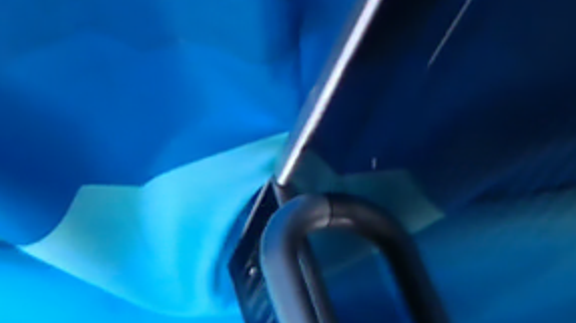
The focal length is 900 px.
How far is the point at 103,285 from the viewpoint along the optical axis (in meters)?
0.424

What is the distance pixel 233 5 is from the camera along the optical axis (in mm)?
332

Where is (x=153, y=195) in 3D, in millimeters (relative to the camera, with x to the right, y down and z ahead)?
(-61, 16, 409)

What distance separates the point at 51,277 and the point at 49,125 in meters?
0.101

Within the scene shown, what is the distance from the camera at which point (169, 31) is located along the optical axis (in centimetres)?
34.2

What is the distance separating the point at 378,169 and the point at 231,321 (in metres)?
0.157

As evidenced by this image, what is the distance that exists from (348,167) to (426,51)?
66 mm

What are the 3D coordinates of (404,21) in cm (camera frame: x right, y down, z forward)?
(3.8, -4.6, 30.1)

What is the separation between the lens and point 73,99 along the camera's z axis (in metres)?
0.356

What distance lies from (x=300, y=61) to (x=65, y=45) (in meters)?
0.091

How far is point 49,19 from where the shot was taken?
32.1 cm

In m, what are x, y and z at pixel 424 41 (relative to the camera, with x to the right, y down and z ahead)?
(0.045, -0.040, 0.304)

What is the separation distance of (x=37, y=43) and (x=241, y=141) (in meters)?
0.103

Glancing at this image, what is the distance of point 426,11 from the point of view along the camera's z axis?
0.969ft

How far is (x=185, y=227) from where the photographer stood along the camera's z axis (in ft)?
1.346

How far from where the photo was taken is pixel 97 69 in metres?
0.347

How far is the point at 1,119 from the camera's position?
0.350 meters
